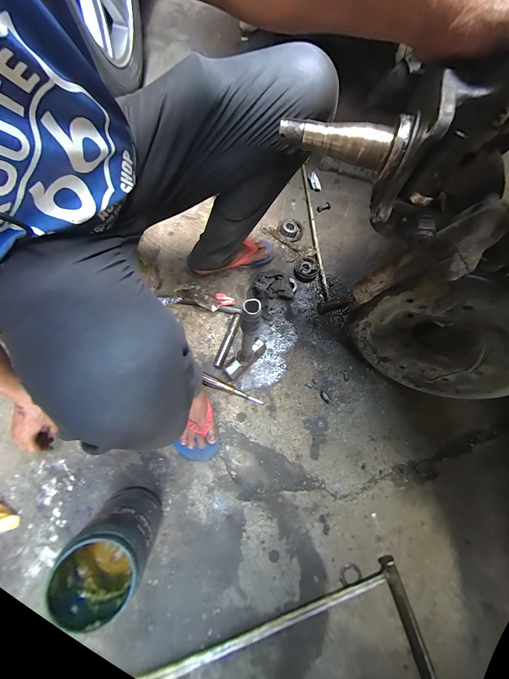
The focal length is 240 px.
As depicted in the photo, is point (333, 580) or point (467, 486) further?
point (467, 486)

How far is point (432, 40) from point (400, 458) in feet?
2.373

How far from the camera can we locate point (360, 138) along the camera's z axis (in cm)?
28.2

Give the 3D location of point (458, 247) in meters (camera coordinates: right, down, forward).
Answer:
(0.290, -0.130, 0.340)

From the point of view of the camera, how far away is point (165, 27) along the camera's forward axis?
1.047m

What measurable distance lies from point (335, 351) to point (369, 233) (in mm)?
428

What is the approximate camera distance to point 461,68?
0.726ft

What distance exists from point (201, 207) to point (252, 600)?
1055mm

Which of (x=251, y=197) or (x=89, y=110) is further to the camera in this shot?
(x=251, y=197)

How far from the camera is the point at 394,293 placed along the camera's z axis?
0.473 m

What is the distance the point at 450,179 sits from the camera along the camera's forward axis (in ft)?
0.968

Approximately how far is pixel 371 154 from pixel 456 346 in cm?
45.5

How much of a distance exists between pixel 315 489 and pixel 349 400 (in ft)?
0.770

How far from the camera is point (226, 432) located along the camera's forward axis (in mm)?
614

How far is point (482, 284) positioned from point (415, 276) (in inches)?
3.69

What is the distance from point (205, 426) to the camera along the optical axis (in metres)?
0.573

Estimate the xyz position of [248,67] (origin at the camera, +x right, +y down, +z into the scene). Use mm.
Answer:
(-8, -386, 338)

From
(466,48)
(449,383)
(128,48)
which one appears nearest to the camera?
(466,48)

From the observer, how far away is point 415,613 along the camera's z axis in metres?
0.501

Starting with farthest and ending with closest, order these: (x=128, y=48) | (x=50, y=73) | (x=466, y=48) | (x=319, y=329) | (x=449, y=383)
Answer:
1. (x=128, y=48)
2. (x=319, y=329)
3. (x=449, y=383)
4. (x=466, y=48)
5. (x=50, y=73)

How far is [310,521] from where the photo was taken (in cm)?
55.3

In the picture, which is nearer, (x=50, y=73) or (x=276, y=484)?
(x=50, y=73)

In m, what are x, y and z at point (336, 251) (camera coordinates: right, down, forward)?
(0.270, -0.288, 0.782)
